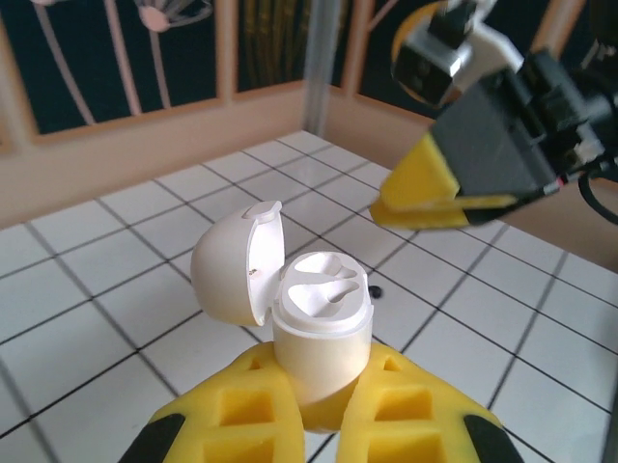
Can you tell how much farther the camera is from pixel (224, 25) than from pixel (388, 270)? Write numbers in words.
Eleven centimetres
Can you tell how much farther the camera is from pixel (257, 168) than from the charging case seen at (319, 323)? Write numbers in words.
Sixty-seven centimetres
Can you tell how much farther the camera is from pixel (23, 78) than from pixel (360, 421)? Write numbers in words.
Forty-one centimetres
